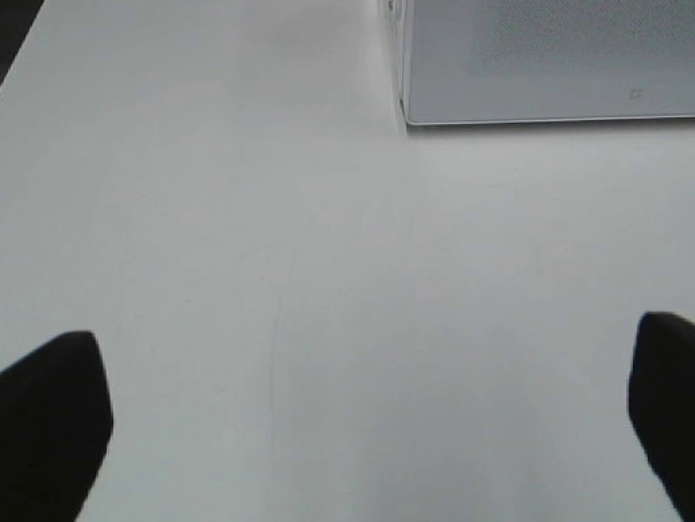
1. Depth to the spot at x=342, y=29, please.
Looks like 63.6 cm.
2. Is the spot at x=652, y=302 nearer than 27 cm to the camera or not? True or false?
false
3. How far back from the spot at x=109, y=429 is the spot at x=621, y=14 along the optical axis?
32.2 cm behind.
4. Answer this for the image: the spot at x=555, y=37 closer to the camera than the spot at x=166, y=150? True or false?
true
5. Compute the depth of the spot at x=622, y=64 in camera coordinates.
That's 48.2 cm.
